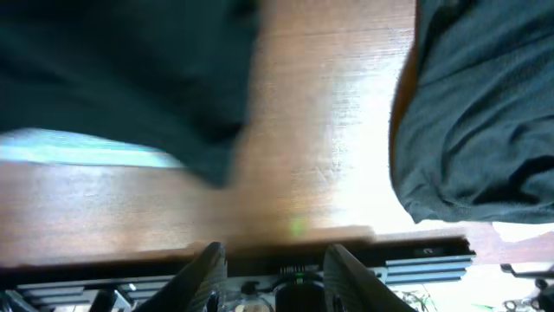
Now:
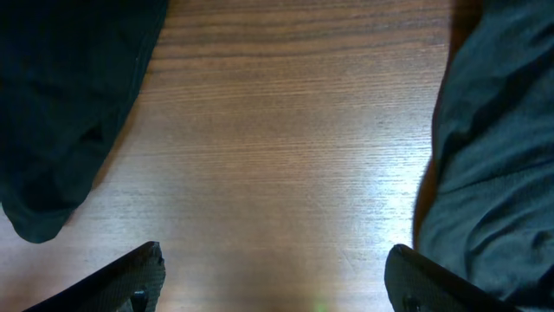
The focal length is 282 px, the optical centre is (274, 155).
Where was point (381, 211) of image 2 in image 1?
[357, 113]
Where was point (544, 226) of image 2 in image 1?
[526, 116]
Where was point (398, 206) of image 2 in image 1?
[375, 107]
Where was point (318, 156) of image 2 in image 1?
[283, 48]
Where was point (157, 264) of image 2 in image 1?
on the gripper
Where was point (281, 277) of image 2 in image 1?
[252, 195]
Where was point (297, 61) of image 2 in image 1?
out of view
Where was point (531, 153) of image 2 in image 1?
[527, 28]
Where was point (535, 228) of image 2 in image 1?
[517, 119]
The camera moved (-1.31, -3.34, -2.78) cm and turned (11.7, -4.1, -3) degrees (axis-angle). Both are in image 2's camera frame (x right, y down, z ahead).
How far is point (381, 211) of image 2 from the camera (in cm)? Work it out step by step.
Same point in image 1: (357, 113)
Lens distortion: small
With the camera's turn undone = (357, 113) rotated by (-11.7, 4.1, 3) degrees = (379, 176)
Parallax in y = 176 - 211 = -35 px
Pixels from centre = 176 - 155 = 21 px
Depth = (focal length × move down - pixels from centre × move ahead) / parallax = (282 × (-3.34) - 21 × (-2.78)) / (-35) = (-941.88 - (-58.38)) / (-35) = -883.5 / (-35) = 25.2 cm
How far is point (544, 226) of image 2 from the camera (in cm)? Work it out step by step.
Same point in image 1: (526, 116)
Lens distortion: small
With the camera's turn undone = (526, 116) rotated by (-11.7, 4.1, 3) degrees = (564, 188)
Parallax in y = 188 - 226 = -38 px
Pixels from centre = 188 - 155 = 33 px
Depth = (focal length × move down - pixels from centre × move ahead) / parallax = (282 × (-3.34) - 33 × (-2.78)) / (-38) = (-941.88 - (-91.74)) / (-38) = -850.14 / (-38) = 22.4 cm
